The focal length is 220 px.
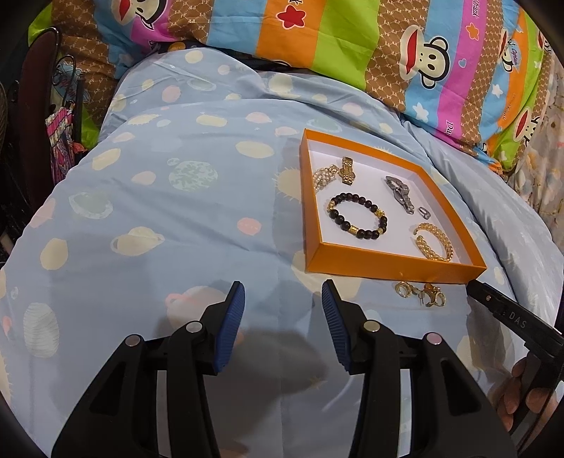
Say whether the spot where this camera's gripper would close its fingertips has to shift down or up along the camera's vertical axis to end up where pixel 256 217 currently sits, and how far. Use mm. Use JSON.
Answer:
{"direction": "up", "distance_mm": 44}

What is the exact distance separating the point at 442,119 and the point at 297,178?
2.066 ft

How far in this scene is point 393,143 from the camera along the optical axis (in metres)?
0.384

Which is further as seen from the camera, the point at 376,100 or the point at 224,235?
the point at 376,100

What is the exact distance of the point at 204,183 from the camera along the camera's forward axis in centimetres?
19.8

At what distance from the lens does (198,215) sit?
0.556 feet

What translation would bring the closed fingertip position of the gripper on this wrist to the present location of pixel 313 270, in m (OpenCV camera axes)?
(0.022, -0.006, 0.020)

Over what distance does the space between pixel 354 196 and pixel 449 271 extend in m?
0.128

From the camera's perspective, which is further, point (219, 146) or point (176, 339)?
point (219, 146)

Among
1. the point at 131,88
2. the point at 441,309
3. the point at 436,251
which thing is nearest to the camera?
the point at 441,309

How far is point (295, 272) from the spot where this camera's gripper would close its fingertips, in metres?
0.023

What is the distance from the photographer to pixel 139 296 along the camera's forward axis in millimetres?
112

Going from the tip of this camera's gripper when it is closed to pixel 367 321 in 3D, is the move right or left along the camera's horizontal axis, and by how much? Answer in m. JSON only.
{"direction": "right", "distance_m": 0.035}

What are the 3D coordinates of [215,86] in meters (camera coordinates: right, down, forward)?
(-0.153, -0.327, 0.403)

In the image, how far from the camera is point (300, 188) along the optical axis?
0.219m

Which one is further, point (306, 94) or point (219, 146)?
point (306, 94)

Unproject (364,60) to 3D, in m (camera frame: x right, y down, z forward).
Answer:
(0.209, -0.426, 0.395)

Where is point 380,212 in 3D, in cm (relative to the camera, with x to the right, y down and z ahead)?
(10.5, -1.8, 21.4)

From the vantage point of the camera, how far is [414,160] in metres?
0.359

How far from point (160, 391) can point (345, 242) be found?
0.575 ft

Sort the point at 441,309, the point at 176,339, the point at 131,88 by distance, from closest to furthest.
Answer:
the point at 176,339
the point at 441,309
the point at 131,88

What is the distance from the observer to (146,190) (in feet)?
0.580

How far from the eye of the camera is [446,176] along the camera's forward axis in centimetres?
36.6

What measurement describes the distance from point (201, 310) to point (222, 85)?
1.588ft

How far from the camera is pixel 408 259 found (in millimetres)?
139

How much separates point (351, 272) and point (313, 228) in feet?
0.143

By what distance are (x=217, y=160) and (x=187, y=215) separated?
8.8 cm
